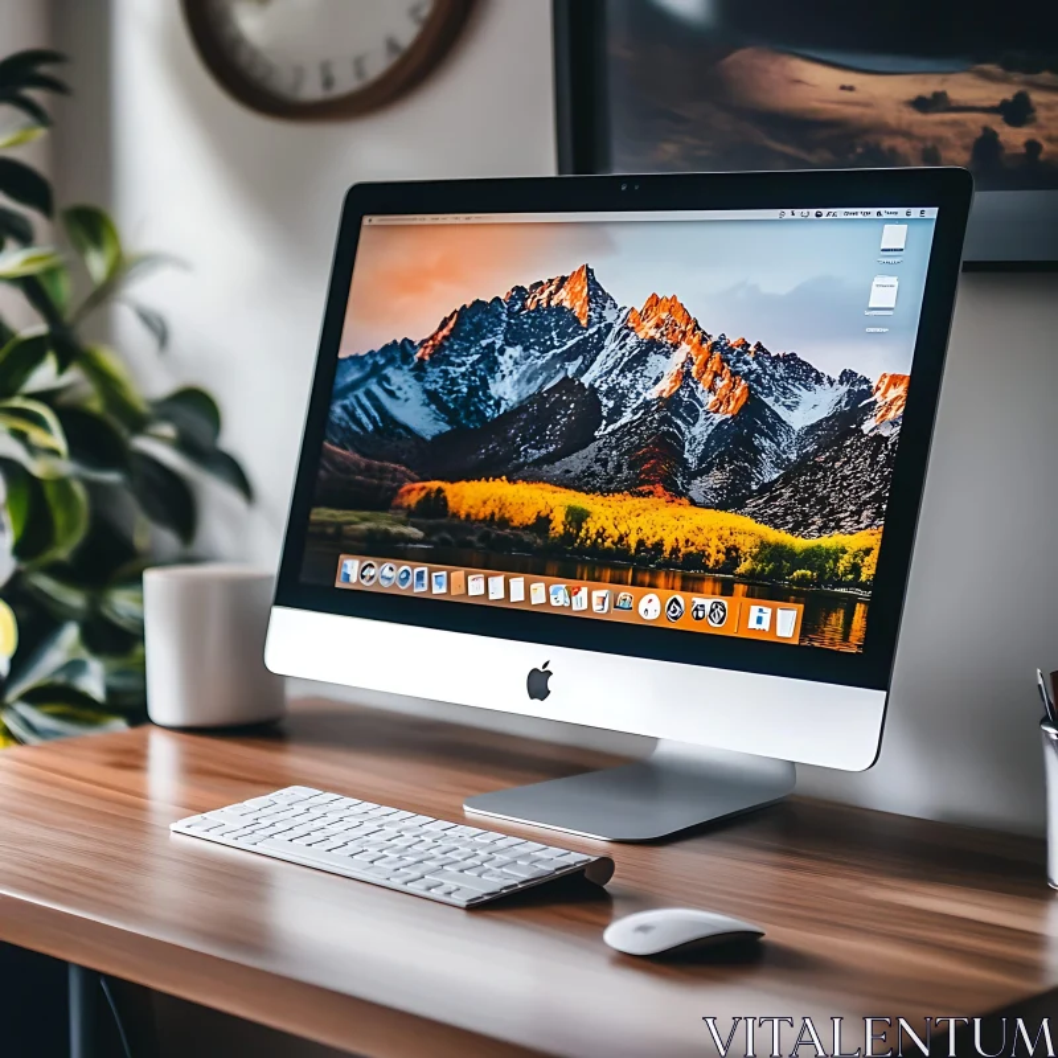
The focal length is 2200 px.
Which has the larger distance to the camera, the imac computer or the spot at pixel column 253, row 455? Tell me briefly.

It would be the spot at pixel column 253, row 455.

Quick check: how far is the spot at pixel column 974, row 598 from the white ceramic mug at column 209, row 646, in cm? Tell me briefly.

It's about 66 cm.

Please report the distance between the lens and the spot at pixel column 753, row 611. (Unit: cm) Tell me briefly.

I'd estimate 158 cm.

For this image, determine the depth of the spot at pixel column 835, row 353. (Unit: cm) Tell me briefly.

It's 157 cm away.

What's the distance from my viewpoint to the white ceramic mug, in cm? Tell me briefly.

Somewhere near 191 cm.

